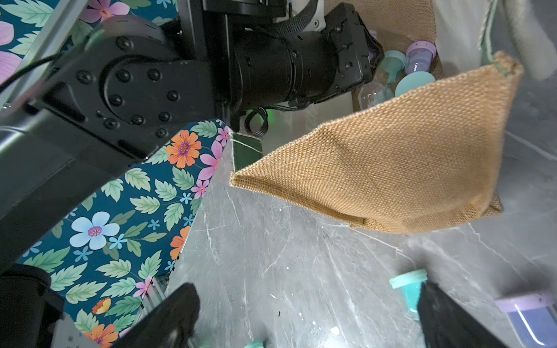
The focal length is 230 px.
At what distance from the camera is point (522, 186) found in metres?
0.23

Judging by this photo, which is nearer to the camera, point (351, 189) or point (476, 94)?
point (476, 94)

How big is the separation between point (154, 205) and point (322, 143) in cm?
65.2

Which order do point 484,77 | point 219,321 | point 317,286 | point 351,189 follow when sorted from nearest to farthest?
point 484,77 < point 351,189 < point 317,286 < point 219,321

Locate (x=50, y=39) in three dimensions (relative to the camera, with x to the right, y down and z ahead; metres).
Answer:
(-0.425, -0.237, 0.463)

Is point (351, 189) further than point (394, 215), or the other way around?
point (394, 215)

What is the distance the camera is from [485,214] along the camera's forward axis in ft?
0.77

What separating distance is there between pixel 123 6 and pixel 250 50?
0.58 metres

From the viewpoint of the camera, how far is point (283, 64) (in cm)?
16.3

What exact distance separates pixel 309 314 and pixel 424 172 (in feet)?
0.94

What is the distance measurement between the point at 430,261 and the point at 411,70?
0.838ft

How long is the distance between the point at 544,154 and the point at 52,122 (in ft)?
1.38

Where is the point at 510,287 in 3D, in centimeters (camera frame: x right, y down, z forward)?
(24.2, 11.0, 21.3)

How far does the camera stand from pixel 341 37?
0.631 ft

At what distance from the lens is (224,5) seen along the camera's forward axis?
12.7 centimetres

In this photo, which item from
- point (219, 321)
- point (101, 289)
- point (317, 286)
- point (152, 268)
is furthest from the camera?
point (152, 268)

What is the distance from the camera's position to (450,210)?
9.02 inches

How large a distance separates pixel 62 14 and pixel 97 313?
2.115 feet

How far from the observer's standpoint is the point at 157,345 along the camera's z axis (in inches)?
3.36

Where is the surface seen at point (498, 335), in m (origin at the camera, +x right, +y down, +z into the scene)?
(0.223, 0.153, 0.210)

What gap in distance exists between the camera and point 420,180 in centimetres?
17.1

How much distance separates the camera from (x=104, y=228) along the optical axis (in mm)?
611

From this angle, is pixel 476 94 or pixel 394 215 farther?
pixel 394 215
